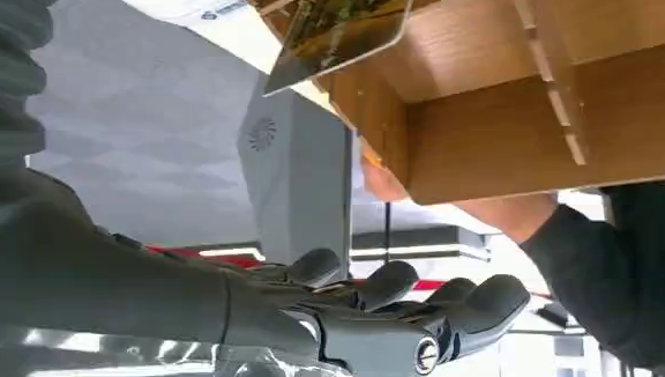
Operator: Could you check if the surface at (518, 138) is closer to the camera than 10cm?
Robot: no
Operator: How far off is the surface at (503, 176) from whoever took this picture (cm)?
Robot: Around 24.7cm.
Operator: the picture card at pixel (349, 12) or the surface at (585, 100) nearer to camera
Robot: That's the picture card at pixel (349, 12).
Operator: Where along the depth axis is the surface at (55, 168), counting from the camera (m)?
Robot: The camera is 3.548m from the surface at (55, 168).
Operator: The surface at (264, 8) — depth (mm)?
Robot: Close to 202mm.
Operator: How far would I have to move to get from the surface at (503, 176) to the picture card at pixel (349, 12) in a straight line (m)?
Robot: 0.130m
